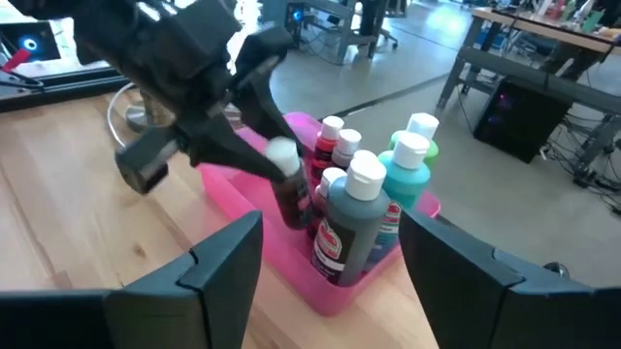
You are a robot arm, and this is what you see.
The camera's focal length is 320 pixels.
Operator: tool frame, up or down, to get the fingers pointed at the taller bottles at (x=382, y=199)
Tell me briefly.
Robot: Move down.
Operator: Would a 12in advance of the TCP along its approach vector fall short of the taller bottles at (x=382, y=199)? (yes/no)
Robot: no
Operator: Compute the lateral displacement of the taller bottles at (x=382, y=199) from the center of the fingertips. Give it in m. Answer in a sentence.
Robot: The TCP must translate sideways to align with the taller bottles at (x=382, y=199), by 0.046m right.
